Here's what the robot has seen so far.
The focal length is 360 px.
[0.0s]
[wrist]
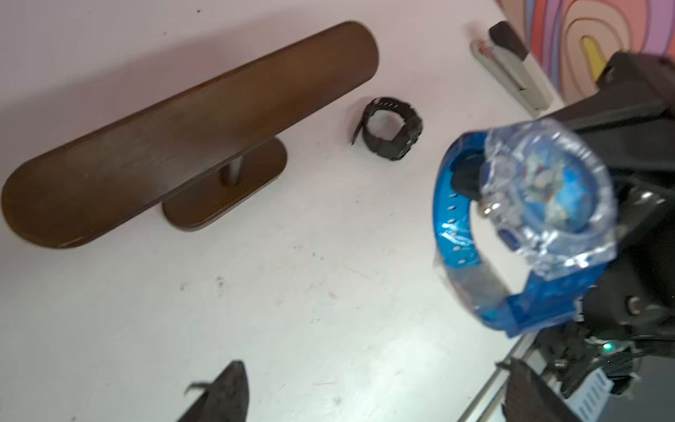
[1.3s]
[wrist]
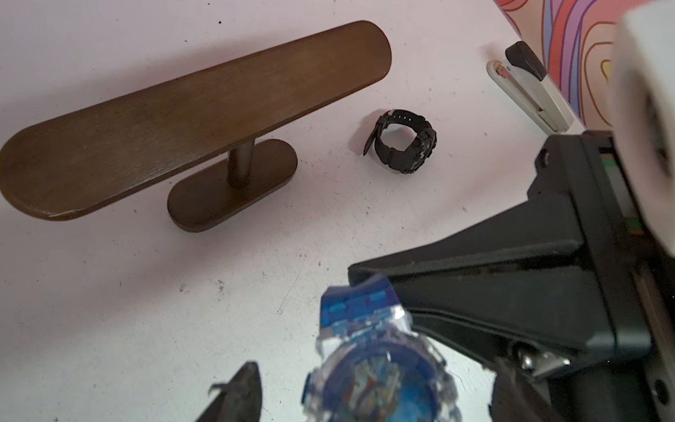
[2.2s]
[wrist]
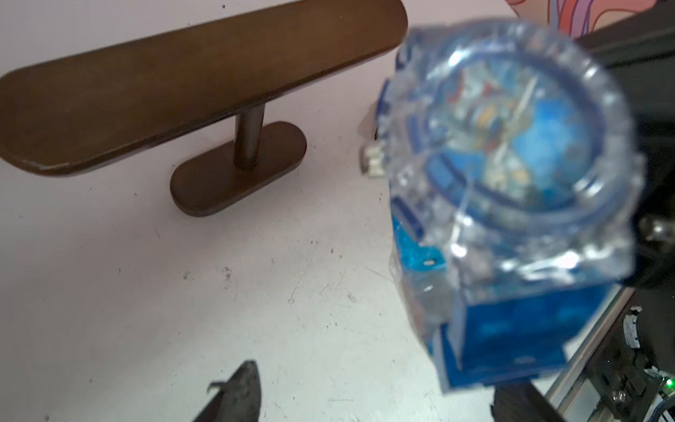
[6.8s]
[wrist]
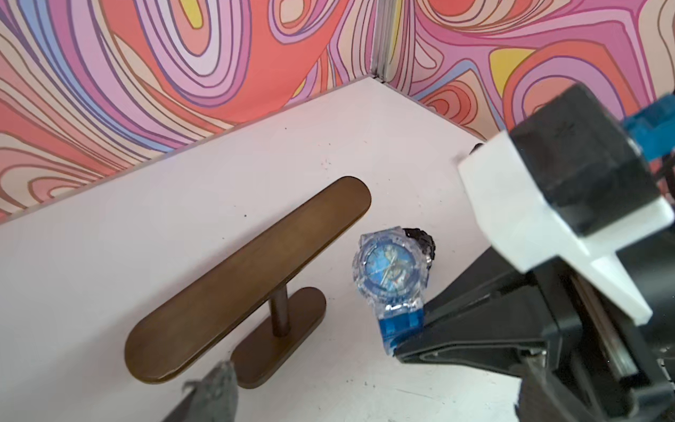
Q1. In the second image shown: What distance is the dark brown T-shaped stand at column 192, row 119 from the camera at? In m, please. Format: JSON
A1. {"answer_m": 0.212}

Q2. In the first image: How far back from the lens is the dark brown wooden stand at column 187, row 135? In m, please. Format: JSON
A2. {"answer_m": 0.217}

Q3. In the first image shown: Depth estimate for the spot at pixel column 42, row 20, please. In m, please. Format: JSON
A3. {"answer_m": 0.360}

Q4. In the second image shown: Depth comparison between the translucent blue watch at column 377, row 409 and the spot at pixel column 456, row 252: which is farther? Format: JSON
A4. {"answer": "spot at pixel column 456, row 252"}

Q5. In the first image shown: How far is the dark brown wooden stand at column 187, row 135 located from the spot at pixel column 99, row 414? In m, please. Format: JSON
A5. {"answer_m": 0.222}

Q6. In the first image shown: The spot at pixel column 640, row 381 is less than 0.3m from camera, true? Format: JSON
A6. {"answer": false}

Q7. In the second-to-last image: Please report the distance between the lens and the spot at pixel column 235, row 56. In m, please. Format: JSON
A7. {"answer_m": 0.199}

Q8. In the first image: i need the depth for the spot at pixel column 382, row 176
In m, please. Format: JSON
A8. {"answer_m": 0.430}

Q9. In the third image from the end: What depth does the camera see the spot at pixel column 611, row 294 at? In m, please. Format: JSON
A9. {"answer_m": 0.097}

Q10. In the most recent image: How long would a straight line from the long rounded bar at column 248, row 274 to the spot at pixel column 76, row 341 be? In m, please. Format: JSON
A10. {"answer_m": 0.258}

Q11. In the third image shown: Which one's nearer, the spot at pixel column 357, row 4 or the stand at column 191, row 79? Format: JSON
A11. {"answer": "stand at column 191, row 79"}

